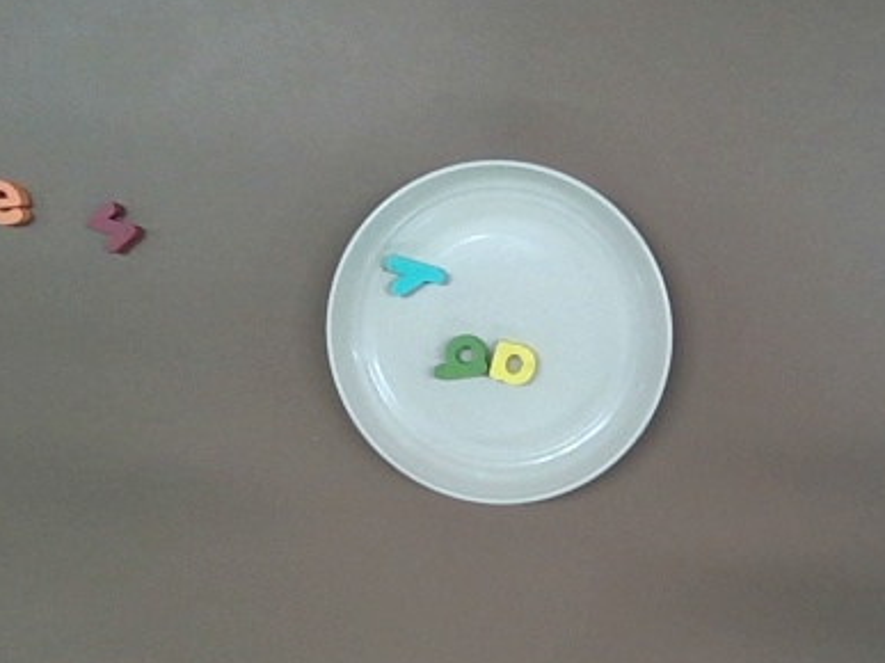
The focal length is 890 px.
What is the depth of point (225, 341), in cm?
54.2
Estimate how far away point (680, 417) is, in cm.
54.2
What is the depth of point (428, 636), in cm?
58.4
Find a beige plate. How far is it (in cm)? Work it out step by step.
Pixel: (520, 248)
Edges: (325, 332), (673, 332)
Size in pixels = 673 − 325 = 348 px
Real size ≈ 20.1 cm
Depth = focal length × real size / size in pixels = 890 × 20.1 / 348 = 51.4 cm
